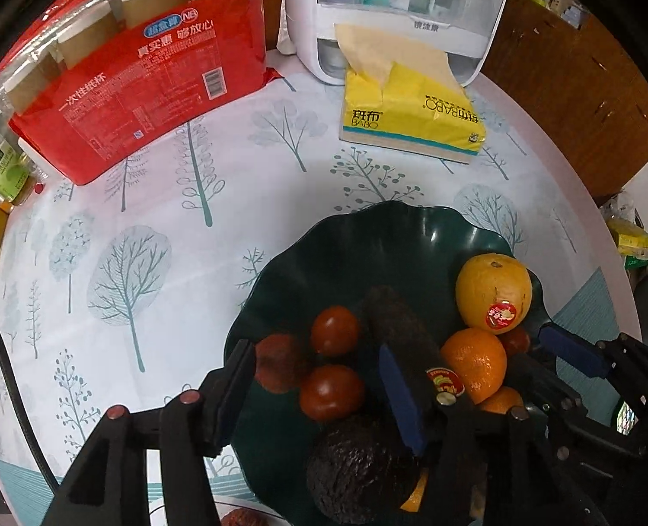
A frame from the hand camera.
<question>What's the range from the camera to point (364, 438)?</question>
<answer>9.6 centimetres.</answer>
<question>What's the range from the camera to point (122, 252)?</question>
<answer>18.2 centimetres.</answer>
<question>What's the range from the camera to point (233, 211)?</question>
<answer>19.8 centimetres.</answer>
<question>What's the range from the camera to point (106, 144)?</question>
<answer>19.0 centimetres.</answer>
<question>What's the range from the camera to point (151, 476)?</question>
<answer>11.5 centimetres.</answer>
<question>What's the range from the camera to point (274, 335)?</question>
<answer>14.3 centimetres.</answer>
